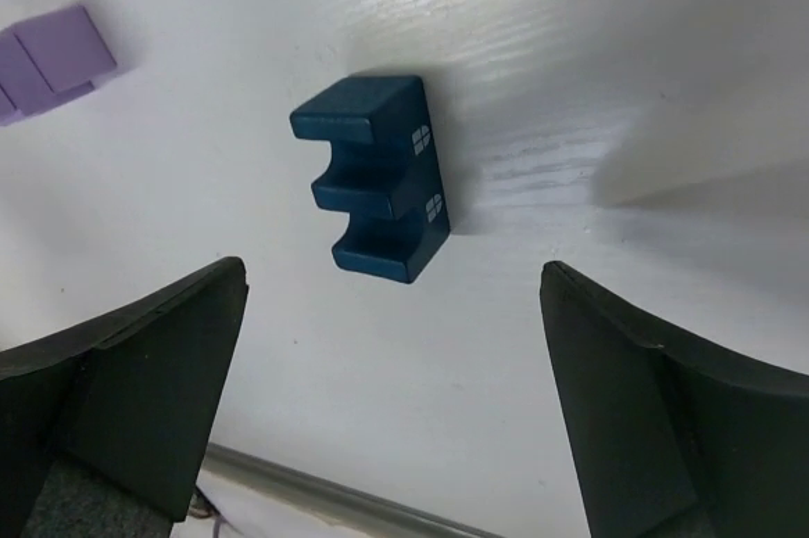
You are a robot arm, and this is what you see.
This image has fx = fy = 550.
Taken left-right from the claw, the dark blue block at (379, 178) is located 4 millimetres to the left.
Along where the gripper points, the separation between its tips and the purple block at (61, 42) is 111 millimetres.
Compared with the jaws, the purple block at (61, 42) is off to the left.
